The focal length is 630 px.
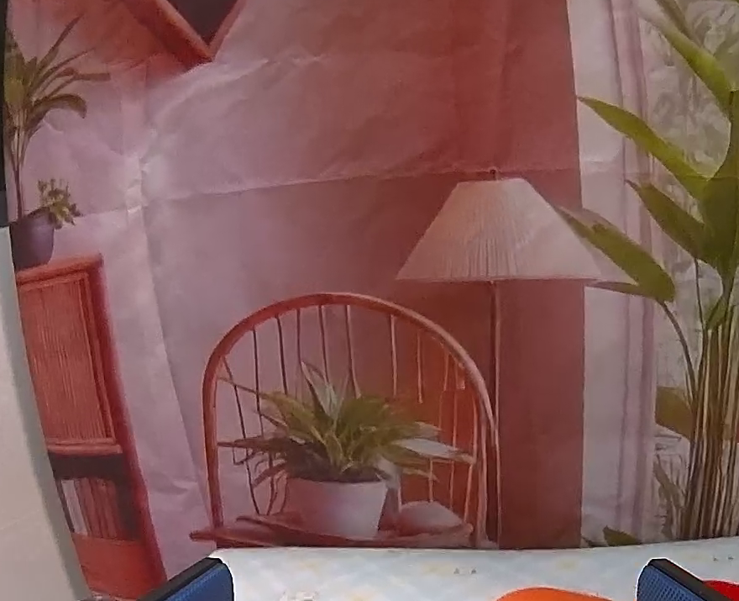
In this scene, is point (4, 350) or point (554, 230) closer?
point (554, 230)

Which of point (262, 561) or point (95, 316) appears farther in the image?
point (95, 316)

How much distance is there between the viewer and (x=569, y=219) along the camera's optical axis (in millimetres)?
725

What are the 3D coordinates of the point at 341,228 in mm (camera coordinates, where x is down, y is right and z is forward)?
(-92, -36, 795)

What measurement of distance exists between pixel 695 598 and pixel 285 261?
0.75 meters

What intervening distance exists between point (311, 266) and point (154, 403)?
1.073ft

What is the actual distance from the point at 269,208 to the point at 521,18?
399 mm

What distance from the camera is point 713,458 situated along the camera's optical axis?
71.4 cm

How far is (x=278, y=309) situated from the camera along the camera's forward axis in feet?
2.73

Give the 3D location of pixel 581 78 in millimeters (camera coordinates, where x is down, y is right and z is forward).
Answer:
(-278, 246, 699)

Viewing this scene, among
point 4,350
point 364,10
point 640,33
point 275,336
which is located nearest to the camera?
point 640,33

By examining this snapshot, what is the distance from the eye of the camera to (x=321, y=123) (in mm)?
783

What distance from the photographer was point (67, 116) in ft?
2.85

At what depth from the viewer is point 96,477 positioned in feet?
3.10

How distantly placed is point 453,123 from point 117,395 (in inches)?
24.74

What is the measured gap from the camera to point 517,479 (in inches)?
31.12

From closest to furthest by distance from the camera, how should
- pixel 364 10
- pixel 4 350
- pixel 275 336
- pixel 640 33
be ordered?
pixel 640 33 < pixel 364 10 < pixel 275 336 < pixel 4 350

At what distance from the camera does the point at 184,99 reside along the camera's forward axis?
2.700 ft

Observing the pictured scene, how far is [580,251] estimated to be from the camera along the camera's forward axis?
727 millimetres

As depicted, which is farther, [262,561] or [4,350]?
[4,350]

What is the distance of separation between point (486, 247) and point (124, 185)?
52.1cm

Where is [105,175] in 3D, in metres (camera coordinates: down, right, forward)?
(-0.197, -0.391, 0.864)

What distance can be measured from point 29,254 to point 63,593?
2.275ft
